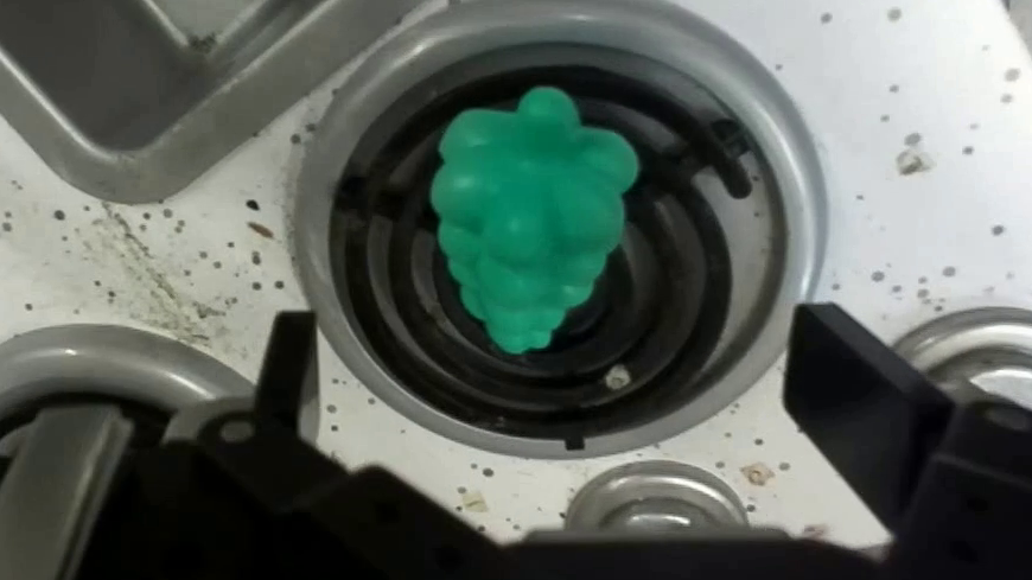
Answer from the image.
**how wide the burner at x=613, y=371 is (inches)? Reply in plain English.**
From the image, the width of the burner at x=613, y=371 is estimated at 3.8 inches.

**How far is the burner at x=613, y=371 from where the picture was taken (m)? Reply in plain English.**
The burner at x=613, y=371 sits 0.212 metres from the camera.

